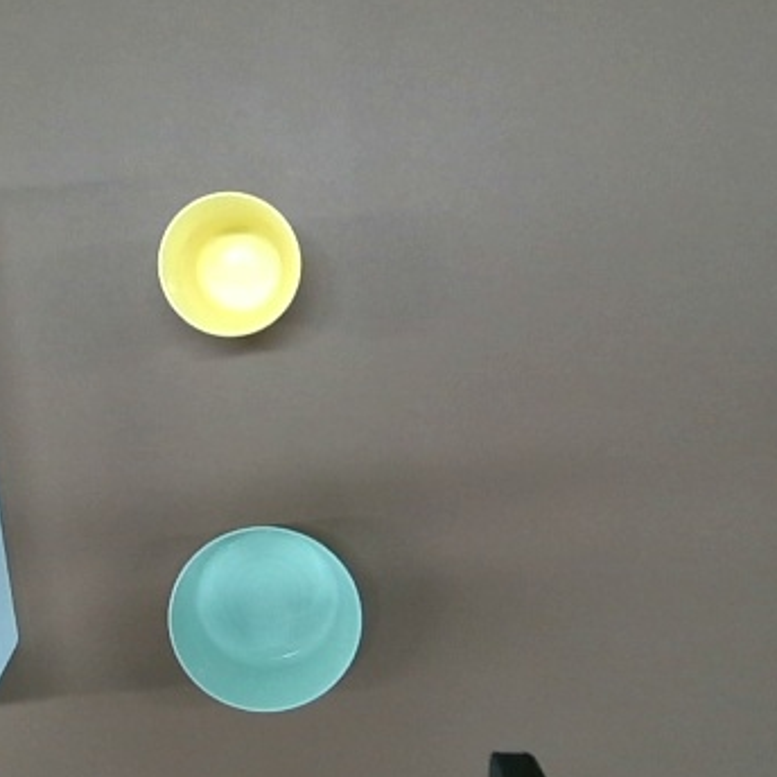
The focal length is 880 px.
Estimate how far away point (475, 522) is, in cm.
57.2
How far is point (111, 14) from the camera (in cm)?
52.6
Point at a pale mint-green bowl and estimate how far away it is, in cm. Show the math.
Position in the image: (265, 617)
Edges: (170, 618), (360, 618)
Span in pixels = 360 − 170 = 190 px
Actual span ≈ 12.2 cm
Distance from the camera = focal length × actual span / span in pixels = 880 × 12.2 / 190 = 56.5 cm
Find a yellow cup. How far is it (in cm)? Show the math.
Position in the image: (229, 256)
Edges: (229, 193), (229, 335)
Span in pixels = 335 − 193 = 142 px
Actual span ≈ 8.5 cm
Distance from the camera = focal length × actual span / span in pixels = 880 × 8.5 / 142 = 52.7 cm
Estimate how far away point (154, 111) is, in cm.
53.4
